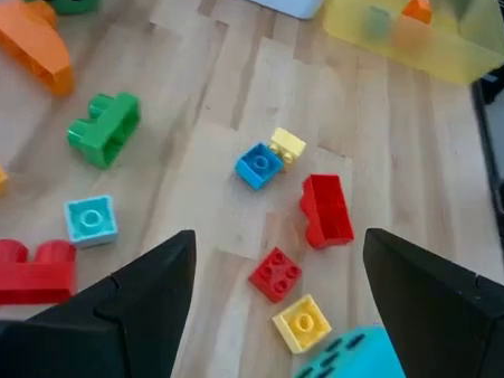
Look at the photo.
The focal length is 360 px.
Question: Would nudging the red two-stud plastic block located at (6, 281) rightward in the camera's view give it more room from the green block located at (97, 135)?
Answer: no

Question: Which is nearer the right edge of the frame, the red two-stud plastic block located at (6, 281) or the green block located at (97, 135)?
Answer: the green block

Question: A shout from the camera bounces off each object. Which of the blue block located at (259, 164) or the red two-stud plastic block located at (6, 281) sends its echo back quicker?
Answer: the red two-stud plastic block

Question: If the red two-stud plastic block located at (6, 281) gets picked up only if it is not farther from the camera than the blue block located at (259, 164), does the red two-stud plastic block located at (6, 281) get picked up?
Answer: yes

